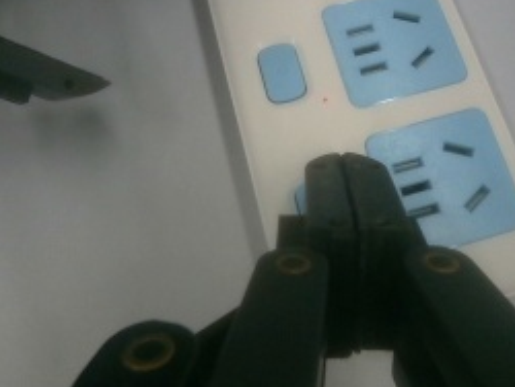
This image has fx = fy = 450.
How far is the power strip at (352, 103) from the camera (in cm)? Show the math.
True size ≈ 7.0 cm
Endpoints: (242, 130), (482, 72)
Size in the image = √((482 - 242)² + (130 - 72)²) = 247 px
Depth = focal length × true size / size in the image = 450 × 7.0 / 247 = 12.8 cm
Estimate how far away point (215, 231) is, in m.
0.147
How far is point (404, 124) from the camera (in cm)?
12.3
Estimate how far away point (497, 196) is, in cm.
11.7
